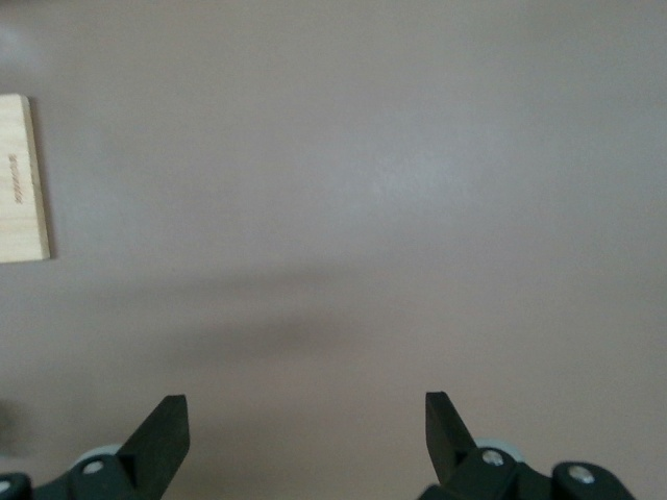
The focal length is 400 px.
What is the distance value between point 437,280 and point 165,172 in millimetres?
435

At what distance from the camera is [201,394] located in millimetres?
620

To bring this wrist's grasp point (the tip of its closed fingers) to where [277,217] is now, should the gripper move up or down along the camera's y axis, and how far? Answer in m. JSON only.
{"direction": "up", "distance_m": 0.111}

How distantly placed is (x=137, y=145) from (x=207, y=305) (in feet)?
0.854

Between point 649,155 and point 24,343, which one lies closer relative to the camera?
point 649,155

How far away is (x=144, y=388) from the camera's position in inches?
24.45

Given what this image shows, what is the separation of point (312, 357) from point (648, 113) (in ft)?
1.991

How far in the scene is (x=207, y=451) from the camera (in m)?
0.627

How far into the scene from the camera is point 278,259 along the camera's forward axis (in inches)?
23.72

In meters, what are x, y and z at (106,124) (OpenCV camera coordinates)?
(-0.339, -0.188, 0.591)

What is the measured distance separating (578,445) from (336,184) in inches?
21.50

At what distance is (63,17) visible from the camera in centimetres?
58.0

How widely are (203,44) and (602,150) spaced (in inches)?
23.60

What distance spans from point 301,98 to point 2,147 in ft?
1.437

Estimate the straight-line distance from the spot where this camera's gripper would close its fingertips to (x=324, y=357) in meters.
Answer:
0.460

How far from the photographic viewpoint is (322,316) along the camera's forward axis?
0.608m

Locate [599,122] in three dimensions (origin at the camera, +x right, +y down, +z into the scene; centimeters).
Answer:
(38.1, -18.7, 57.8)

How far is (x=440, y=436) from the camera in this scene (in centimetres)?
12.9

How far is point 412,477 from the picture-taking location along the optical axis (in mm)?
625

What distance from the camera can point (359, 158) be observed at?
589 millimetres

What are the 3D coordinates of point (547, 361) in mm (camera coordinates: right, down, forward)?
(321, 167, 607)

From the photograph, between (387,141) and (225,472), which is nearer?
(387,141)

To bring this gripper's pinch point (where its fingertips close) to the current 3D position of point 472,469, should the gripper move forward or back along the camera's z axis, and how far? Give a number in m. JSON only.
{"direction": "back", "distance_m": 0.062}

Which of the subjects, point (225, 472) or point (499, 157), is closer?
point (499, 157)

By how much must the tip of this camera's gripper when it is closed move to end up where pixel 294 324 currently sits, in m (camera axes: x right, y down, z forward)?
(-0.052, 0.050, 0.446)
